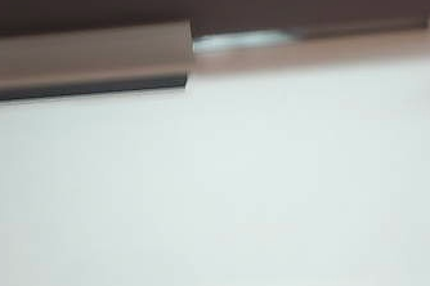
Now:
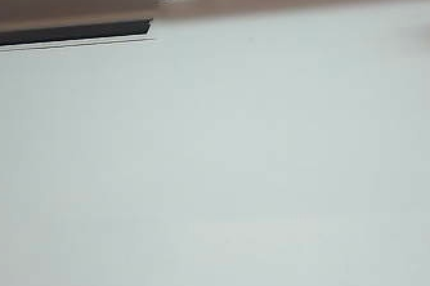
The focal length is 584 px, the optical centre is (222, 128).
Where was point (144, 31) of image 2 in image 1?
[182, 84]
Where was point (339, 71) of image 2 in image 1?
[371, 130]
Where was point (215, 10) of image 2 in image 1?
[250, 65]
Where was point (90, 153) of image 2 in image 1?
[133, 210]
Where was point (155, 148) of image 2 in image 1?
[194, 206]
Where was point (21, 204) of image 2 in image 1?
[68, 259]
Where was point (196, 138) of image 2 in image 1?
[233, 196]
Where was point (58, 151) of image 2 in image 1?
[102, 206]
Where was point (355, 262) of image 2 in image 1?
out of view
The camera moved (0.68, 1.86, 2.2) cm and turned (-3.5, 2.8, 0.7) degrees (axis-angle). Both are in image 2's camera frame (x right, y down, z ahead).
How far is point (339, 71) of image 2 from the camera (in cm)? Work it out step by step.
Match in image 1: (371, 130)
Lens distortion: small
Corrected for the turn = (371, 130) rotated by (3.5, -2.8, -0.7) degrees = (341, 93)
Disparity in y = 93 - 71 = 22 px
Pixels from centre = 93 - 128 = -35 px
Depth = (focal length * move down - pixels from centre * move ahead) / disparity = (584 * 1.86 - (-35) * 2.2) / 22 = (1086.24 - (-77)) / 22 = 1163.24 / 22 = 52.9 cm
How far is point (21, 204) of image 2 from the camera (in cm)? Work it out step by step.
Match in image 1: (68, 259)
Lens distortion: small
Corrected for the turn = (68, 259) rotated by (3.5, -2.8, -0.7) degrees = (40, 226)
Disparity in y = 226 - 204 = 22 px
Pixels from centre = 226 - 128 = 98 px
Depth = (focal length * move down - pixels from centre * move ahead) / disparity = (584 * 1.86 - 98 * 2.2) / 22 = (1086.24 - 215.6) / 22 = 870.64 / 22 = 39.6 cm
